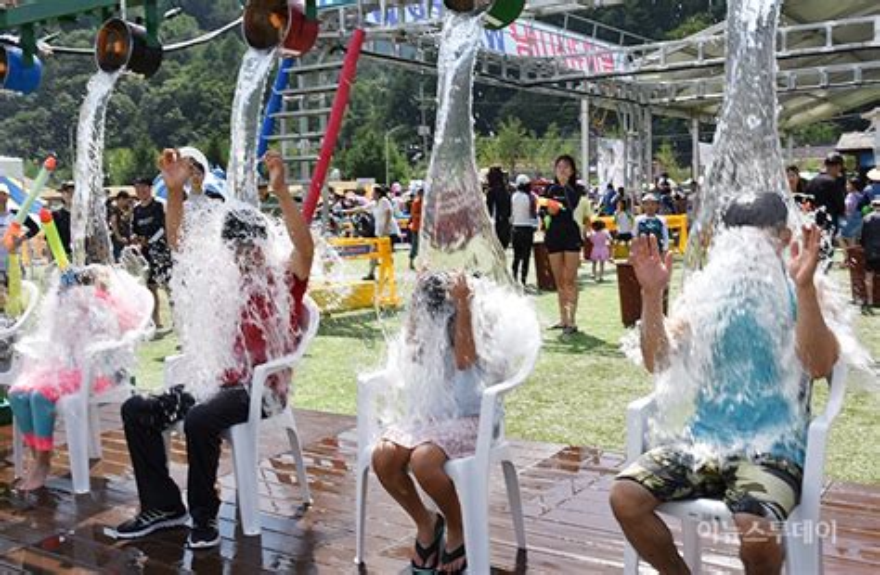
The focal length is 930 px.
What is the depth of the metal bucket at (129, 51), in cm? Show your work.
Opposite edges: (95, 51), (163, 51)
Physical span ~ 33.4 cm
Span in pixels = 163 - 95 = 68 px
Distance from the camera = focal length * physical span / span in pixels = 930 * 33.4 / 68 = 456.8 cm
